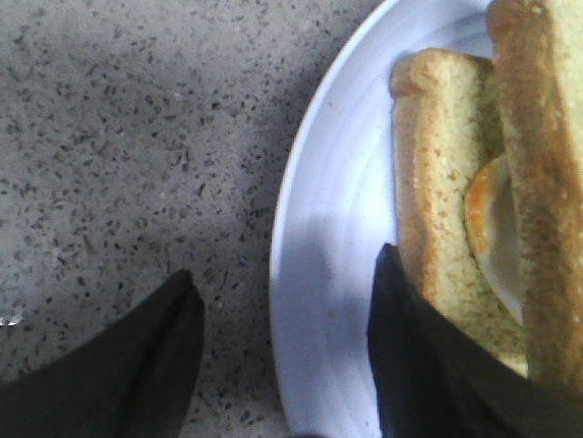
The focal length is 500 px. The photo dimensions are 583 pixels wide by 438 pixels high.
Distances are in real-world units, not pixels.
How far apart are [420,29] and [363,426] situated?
0.414ft

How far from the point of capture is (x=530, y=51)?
130 mm

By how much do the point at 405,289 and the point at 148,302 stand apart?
0.177 ft

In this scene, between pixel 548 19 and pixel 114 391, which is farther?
pixel 548 19

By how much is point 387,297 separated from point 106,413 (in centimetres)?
6.6

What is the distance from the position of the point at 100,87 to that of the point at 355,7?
91 mm

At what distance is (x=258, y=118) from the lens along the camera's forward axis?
6.40 inches

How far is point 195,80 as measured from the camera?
6.17 inches

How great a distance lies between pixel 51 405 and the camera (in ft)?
0.225

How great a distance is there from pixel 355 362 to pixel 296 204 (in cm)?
5.9

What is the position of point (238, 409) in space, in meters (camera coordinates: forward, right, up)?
(0.157, -0.016, -0.058)

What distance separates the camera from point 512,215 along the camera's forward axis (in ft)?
0.477

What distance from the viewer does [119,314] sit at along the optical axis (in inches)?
5.83

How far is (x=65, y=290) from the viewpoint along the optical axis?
0.473 ft

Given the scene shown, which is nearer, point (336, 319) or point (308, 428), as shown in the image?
point (308, 428)

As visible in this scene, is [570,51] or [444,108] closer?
[570,51]

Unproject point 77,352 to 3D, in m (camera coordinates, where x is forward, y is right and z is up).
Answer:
(0.082, -0.034, -0.021)

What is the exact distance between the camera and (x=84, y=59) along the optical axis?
0.486 ft

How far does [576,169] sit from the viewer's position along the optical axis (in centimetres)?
12.0

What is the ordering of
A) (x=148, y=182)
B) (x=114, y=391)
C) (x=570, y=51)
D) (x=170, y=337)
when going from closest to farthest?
(x=114, y=391) < (x=170, y=337) < (x=570, y=51) < (x=148, y=182)

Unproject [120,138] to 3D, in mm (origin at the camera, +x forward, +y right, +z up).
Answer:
(150, -51, 24)

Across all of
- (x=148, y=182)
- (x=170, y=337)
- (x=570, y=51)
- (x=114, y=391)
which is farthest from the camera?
(x=148, y=182)

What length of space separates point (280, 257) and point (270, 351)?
0.045 meters
